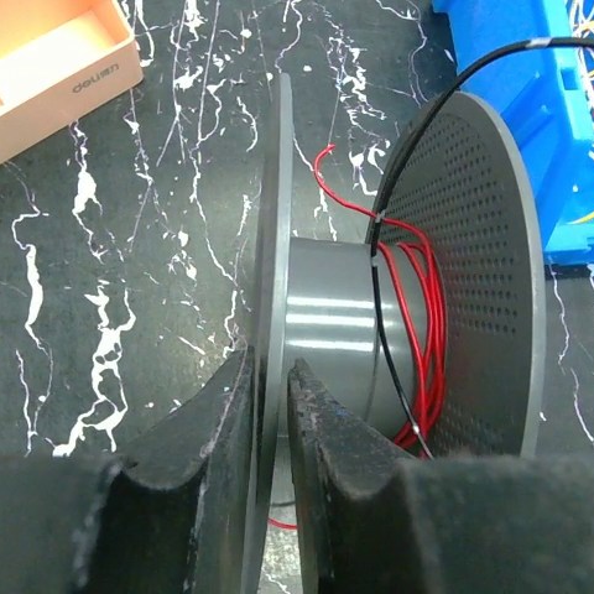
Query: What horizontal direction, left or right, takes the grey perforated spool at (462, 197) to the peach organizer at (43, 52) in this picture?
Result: left
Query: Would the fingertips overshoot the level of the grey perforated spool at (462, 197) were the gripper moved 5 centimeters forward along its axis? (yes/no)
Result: no
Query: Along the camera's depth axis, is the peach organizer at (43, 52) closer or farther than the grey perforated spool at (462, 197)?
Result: farther
